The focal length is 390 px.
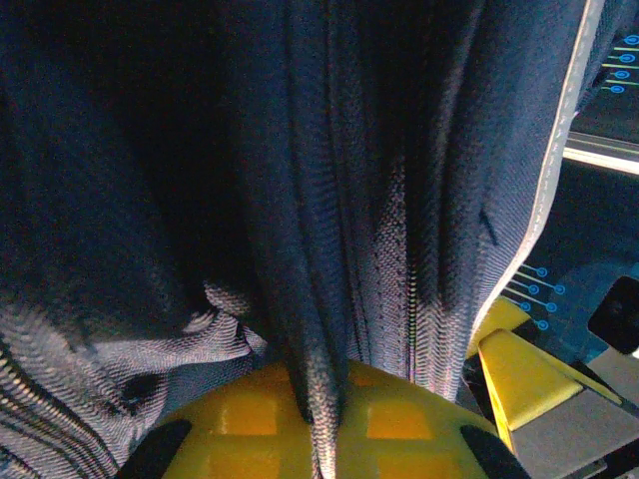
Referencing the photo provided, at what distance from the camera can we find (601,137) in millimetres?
721

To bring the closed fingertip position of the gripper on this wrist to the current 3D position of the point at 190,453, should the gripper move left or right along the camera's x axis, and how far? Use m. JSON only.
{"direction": "left", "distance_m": 0.020}

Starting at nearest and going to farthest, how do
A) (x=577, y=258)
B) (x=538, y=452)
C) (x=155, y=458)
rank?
1. (x=155, y=458)
2. (x=538, y=452)
3. (x=577, y=258)

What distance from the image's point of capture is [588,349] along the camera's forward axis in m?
0.685

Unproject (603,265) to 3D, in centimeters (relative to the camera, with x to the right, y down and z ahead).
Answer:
(52.1, 4.9, 70.5)

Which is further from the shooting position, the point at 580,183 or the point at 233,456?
the point at 580,183

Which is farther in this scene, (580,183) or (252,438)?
(580,183)

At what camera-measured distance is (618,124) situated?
0.667 meters

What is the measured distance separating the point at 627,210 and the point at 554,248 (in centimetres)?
13.9

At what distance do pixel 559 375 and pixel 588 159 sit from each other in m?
0.740

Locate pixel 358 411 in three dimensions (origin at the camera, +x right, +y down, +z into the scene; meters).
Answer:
(0.007, 0.030, 0.067)

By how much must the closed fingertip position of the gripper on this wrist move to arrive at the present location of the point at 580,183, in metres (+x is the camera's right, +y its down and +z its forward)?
(0.511, -0.144, 0.662)

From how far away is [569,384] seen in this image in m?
0.160

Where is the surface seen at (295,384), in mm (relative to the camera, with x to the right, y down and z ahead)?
(-4, 26, 70)

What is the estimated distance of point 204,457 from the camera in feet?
0.187

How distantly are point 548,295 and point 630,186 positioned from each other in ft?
0.825

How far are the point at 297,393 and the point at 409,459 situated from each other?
0.023m

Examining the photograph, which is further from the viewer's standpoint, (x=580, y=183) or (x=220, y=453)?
(x=580, y=183)

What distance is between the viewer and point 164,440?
5.8cm

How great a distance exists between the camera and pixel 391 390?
0.241 ft

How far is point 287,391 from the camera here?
2.90 inches

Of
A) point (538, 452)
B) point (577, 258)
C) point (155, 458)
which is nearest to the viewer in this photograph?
point (155, 458)

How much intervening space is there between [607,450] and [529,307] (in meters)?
0.649

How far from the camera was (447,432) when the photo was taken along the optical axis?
0.198 ft

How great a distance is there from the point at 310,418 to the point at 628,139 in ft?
2.843

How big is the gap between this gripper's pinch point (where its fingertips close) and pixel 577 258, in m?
0.798

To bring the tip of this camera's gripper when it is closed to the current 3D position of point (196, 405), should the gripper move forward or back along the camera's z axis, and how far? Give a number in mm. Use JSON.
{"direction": "back", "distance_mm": 25}
